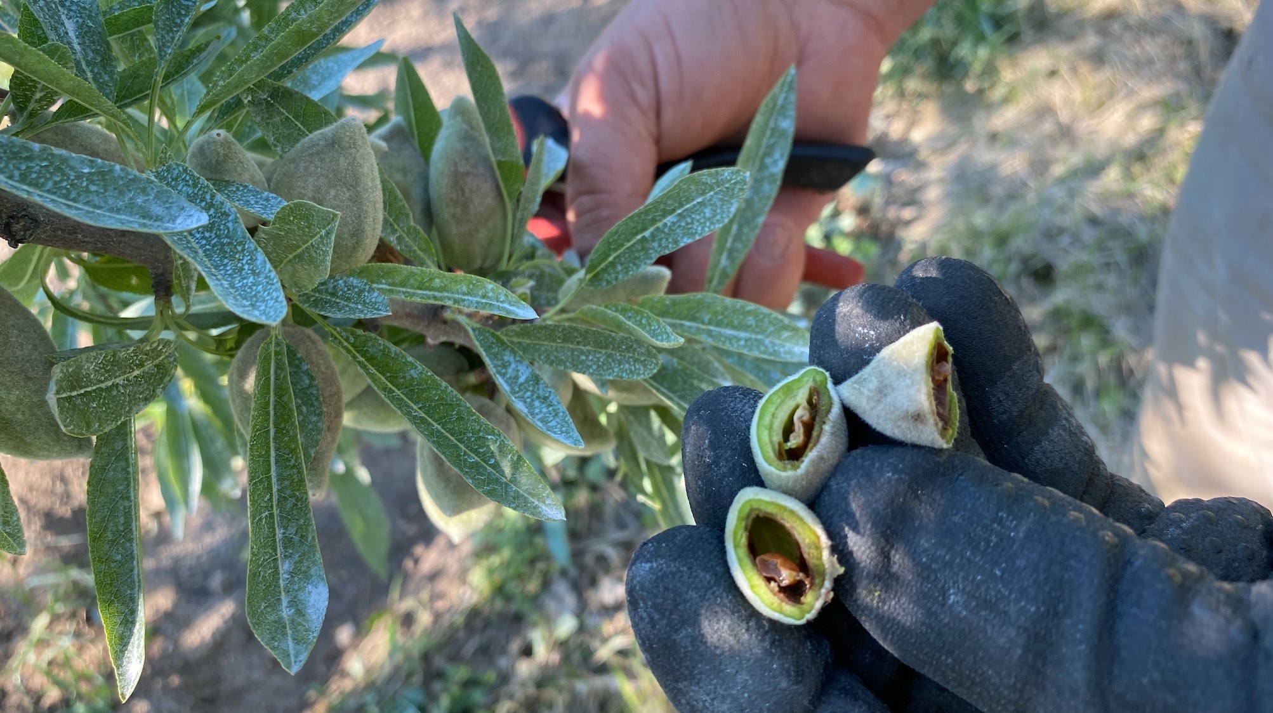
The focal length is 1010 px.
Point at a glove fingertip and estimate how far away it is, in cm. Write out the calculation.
Pixel: (718, 451)
Endpoints: (708, 526), (727, 386)
Apparent size = sqrt((727 - 708)^2 + (526 - 386)^2) = 141 px
Physical size ≈ 2.5 cm
Depth = focal length * physical size / apparent size = 1010 * 2.5 / 141 = 17.9 cm
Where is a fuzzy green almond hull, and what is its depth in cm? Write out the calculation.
Pixel: (468, 194)
Endpoints: (456, 98), (478, 274)
Apparent size = sqrt((478 - 456)^2 + (274 - 98)^2) = 177 px
Physical size ≈ 3.9 cm
Depth = focal length * physical size / apparent size = 1010 * 3.9 / 177 = 22.3 cm
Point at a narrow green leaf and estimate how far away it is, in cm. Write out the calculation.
Pixel: (280, 519)
Endpoints: (270, 333), (290, 672)
Apparent size = sqrt((290 - 270)^2 + (672 - 333)^2) = 340 px
Physical size ≈ 6.0 cm
Depth = focal length * physical size / apparent size = 1010 * 6.0 / 340 = 17.8 cm
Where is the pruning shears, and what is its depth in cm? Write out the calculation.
Pixel: (796, 174)
Endpoints: (523, 154), (846, 183)
Apparent size = sqrt((846 - 523)^2 + (183 - 154)^2) = 324 px
Physical size ≈ 10.1 cm
Depth = focal length * physical size / apparent size = 1010 * 10.1 / 324 = 31.5 cm
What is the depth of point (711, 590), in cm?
16.2
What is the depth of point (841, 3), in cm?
33.8
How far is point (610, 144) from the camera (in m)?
0.28
